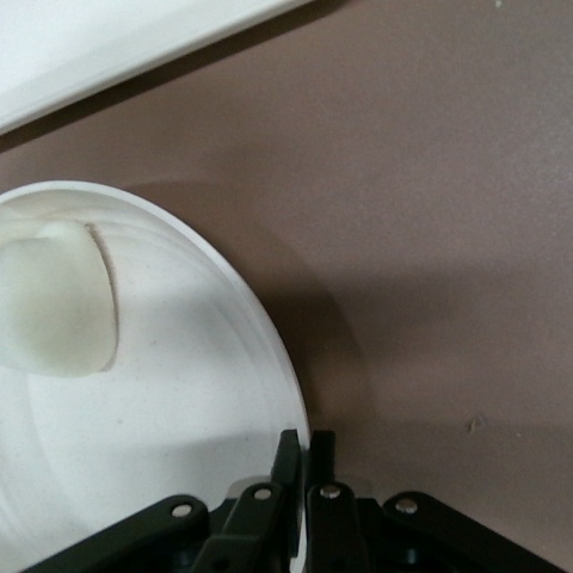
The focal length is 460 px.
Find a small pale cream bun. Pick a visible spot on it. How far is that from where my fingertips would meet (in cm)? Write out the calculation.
Where the fingertips would meet: pixel (307, 456), depth ≈ 16.4 cm
Small pale cream bun: pixel (37, 299), depth ≈ 18.2 cm
Forward = object depth − fingertip depth = 18.2 − 16.4 = 1.8 cm
Right of the fingertips ≈ -10.9 cm
Down from the fingertips ≈ -5.6 cm
Total distance = √(forward² + right² + down²) = √(1.8² + (-10.9)² + (-5.6)²) = 12.4 cm
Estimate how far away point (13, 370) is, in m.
0.210
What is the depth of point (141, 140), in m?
0.182
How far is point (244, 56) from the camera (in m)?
0.165
